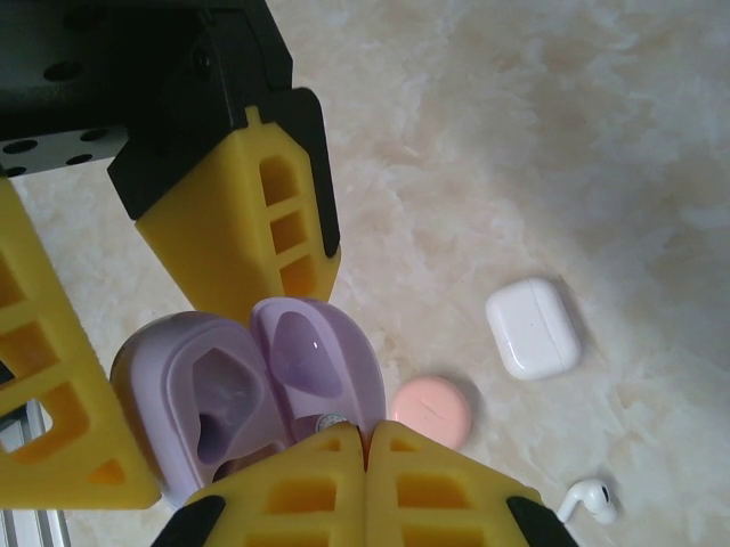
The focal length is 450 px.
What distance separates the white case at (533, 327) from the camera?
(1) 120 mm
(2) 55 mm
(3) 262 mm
3
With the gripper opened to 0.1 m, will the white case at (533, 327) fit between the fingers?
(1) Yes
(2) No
1
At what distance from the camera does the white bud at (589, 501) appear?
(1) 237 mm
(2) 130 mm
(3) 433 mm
1
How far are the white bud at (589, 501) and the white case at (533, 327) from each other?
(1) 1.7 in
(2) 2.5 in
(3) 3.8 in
3
